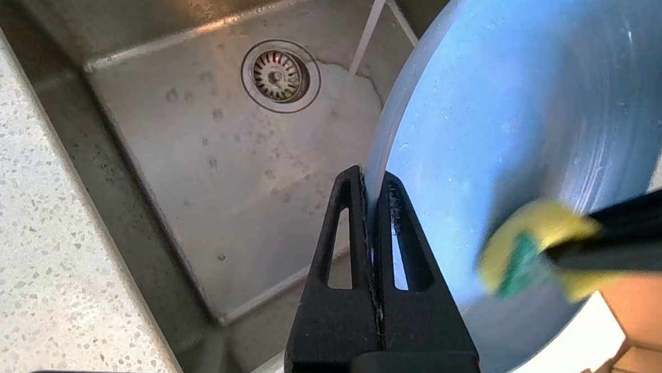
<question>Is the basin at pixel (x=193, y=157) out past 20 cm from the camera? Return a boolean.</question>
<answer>True</answer>
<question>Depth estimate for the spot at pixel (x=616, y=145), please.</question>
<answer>Close to 20.2 cm.</answer>
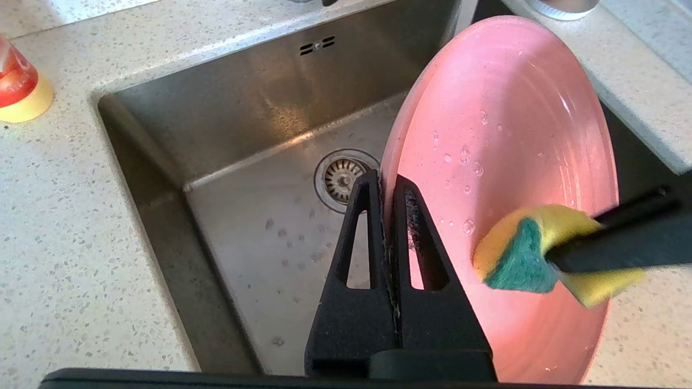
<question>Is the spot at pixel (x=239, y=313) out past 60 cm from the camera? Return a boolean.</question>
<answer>False</answer>
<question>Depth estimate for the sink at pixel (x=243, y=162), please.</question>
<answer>Close to 56.6 cm.</answer>
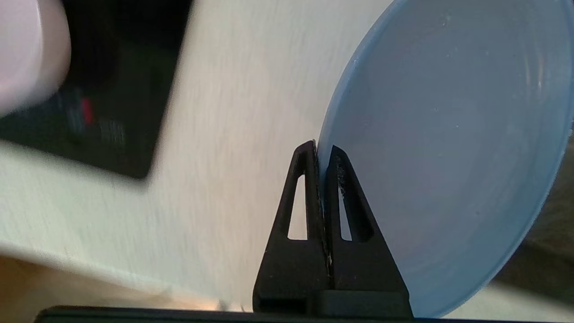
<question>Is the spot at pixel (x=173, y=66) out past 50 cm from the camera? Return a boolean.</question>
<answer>False</answer>
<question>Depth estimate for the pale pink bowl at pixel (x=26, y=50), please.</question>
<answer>Close to 21.3 cm.</answer>
